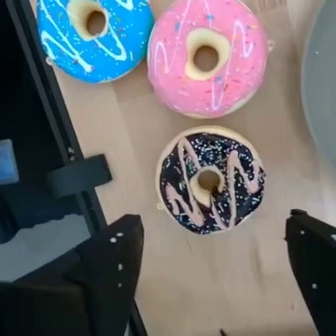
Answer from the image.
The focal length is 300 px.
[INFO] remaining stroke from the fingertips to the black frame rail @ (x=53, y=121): 15.8 cm
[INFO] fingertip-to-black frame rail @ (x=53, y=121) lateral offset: Left: 12.2 cm
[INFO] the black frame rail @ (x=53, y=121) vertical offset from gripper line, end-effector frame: Up: 0.4 cm
